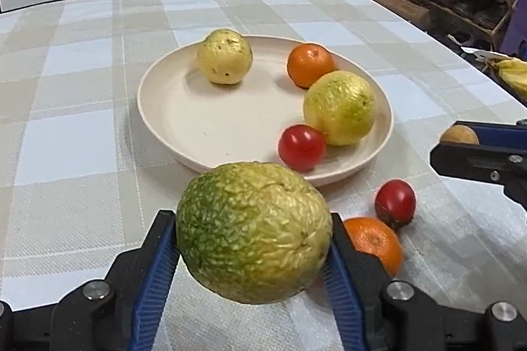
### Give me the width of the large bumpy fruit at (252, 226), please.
4.7 cm.

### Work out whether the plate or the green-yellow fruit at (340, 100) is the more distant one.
The plate.

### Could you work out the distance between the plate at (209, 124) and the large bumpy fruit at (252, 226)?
21.3 cm.

